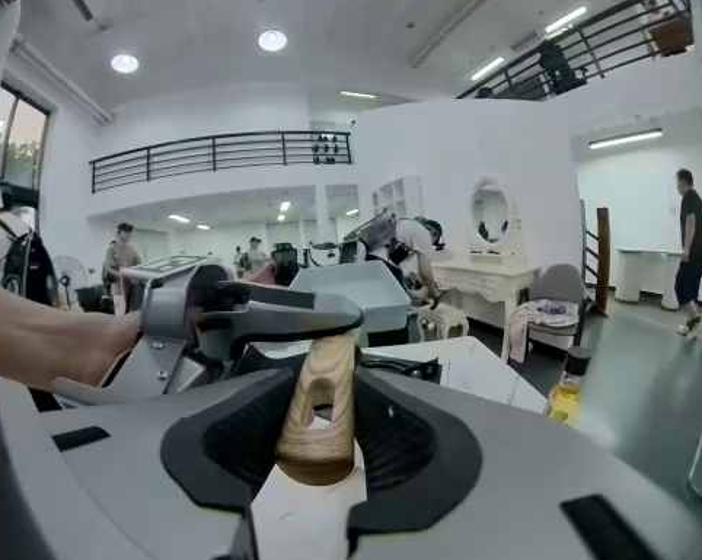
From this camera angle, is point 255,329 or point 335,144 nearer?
point 255,329

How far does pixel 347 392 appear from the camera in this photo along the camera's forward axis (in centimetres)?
10.0

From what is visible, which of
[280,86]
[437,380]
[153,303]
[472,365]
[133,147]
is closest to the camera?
[153,303]

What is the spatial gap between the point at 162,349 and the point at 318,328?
0.309 ft

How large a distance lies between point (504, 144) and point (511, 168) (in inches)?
9.49

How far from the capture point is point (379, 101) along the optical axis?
16.572ft

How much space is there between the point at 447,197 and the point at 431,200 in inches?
10.64

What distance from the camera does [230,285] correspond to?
0.474ft

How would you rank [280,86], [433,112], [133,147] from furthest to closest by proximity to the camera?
[280,86] → [133,147] → [433,112]

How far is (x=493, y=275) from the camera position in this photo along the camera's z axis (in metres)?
1.679

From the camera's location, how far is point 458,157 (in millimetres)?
2170

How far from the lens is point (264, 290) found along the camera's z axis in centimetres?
14.4

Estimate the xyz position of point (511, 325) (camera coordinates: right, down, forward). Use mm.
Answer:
(1187, 341, 1458)

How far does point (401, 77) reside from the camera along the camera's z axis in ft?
15.632

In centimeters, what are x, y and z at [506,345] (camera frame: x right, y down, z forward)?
(124.0, 52.8, 157.6)

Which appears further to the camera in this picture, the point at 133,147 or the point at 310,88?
the point at 310,88

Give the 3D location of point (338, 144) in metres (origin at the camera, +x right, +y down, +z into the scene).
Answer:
(-0.227, -3.202, 4.650)

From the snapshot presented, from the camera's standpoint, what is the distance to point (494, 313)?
216.6 cm

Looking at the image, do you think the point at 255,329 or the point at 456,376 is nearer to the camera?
the point at 255,329

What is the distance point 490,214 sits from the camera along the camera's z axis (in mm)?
2039

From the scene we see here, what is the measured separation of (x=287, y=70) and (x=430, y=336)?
19.860ft

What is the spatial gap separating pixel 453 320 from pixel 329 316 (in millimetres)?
1876

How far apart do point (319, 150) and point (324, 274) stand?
5087mm
